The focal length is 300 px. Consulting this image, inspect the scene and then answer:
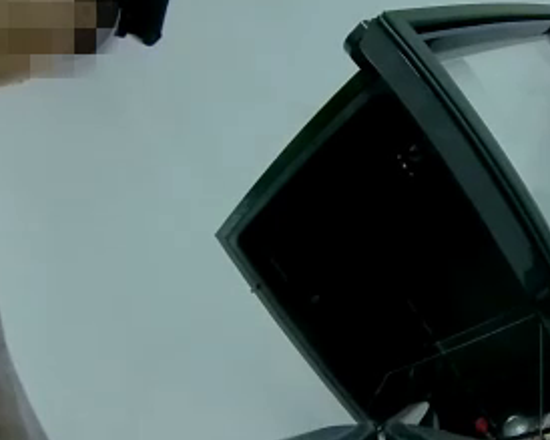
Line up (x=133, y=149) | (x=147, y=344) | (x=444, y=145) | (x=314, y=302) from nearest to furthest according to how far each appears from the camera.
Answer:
(x=444, y=145)
(x=314, y=302)
(x=147, y=344)
(x=133, y=149)

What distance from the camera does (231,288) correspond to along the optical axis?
1.043 meters

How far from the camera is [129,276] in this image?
1.038 meters

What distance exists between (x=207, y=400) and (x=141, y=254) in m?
0.555

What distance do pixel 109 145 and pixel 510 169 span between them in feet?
4.566

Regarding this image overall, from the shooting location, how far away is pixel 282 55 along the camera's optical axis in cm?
81.0

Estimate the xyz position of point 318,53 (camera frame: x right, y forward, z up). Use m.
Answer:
(0.087, 0.745, 0.425)

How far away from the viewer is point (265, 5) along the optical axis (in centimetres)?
81.2

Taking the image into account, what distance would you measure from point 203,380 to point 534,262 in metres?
1.039

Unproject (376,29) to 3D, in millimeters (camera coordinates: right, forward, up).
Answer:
(67, 211, 150)

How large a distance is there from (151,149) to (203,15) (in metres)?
0.516

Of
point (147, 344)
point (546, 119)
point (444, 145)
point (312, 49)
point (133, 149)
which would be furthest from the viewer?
point (133, 149)

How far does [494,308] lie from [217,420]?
92.3cm

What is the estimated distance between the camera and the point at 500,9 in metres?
0.231

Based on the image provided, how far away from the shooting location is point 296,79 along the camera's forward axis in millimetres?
796

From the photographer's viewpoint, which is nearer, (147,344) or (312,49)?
(312,49)

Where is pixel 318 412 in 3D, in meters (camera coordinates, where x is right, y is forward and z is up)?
(0.111, 0.906, -0.648)

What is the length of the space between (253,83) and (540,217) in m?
0.853

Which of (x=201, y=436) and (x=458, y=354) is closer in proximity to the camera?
(x=458, y=354)

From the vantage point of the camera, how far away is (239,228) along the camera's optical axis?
0.460 meters

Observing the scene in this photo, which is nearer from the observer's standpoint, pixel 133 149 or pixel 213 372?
pixel 213 372

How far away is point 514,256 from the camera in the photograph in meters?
0.177

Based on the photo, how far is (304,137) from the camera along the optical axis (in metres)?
0.335
